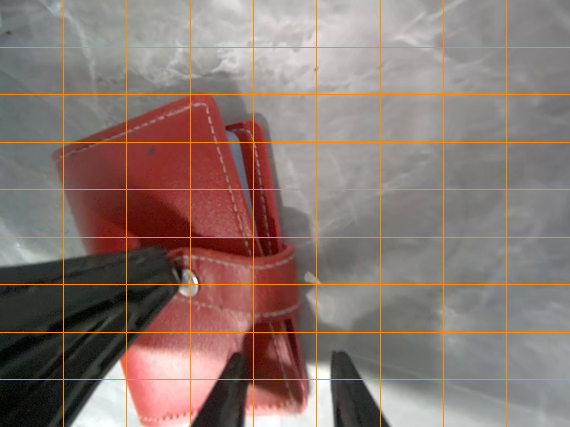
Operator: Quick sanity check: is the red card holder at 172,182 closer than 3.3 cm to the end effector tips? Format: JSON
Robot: {"result": false}
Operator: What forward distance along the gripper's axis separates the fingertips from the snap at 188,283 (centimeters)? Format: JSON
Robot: {"result_cm": 1.1}
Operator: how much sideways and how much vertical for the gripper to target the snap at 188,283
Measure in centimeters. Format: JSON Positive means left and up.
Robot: {"left_cm": 3.1, "up_cm": 2.5}
